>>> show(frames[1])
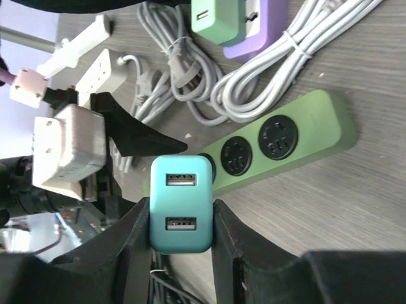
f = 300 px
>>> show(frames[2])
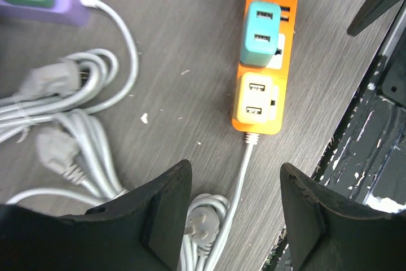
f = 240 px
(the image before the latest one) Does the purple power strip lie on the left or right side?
right
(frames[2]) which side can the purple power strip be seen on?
left
